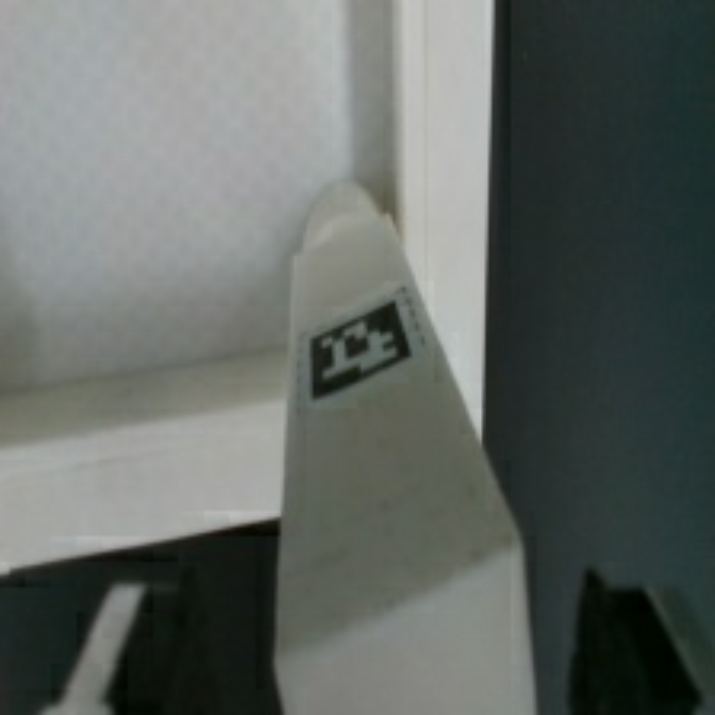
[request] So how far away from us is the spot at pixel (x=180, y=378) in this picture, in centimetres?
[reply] Maybe 19.1 centimetres.
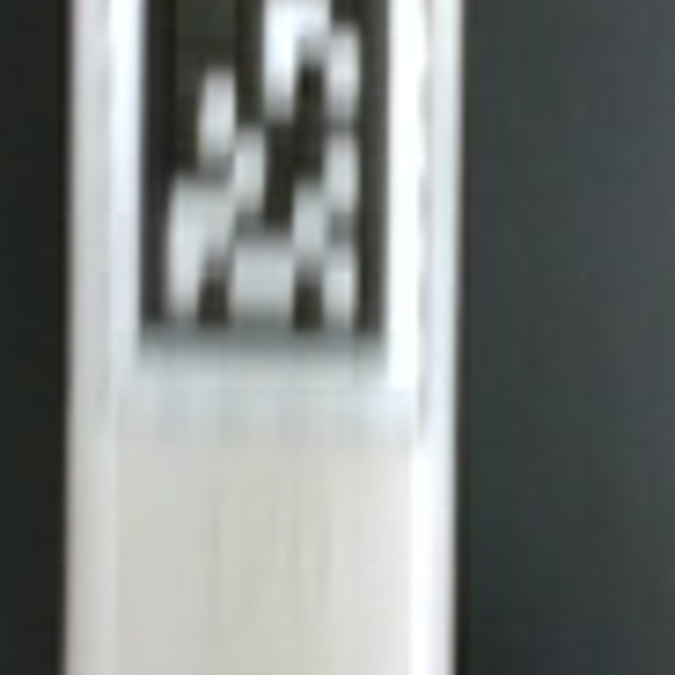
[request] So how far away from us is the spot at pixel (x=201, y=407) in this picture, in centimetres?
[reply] Maybe 9.0 centimetres.
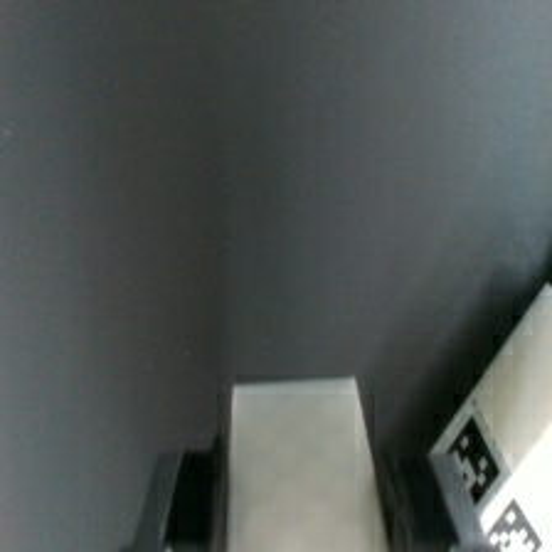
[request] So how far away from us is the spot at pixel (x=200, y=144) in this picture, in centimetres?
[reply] Maybe 13.5 centimetres.
